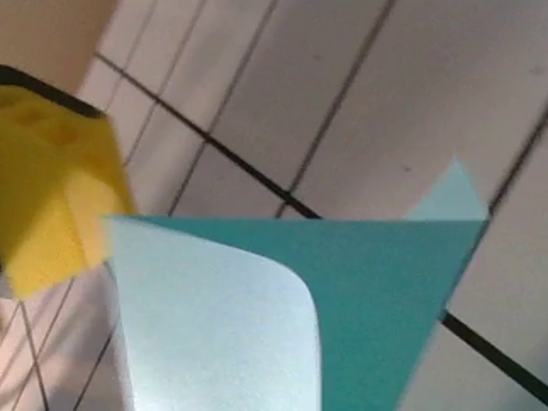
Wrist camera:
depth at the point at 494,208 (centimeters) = 18.4
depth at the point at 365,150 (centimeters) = 24.3
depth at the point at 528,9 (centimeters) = 20.2
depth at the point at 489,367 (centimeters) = 16.5
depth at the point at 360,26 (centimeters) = 27.6
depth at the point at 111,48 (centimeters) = 58.5
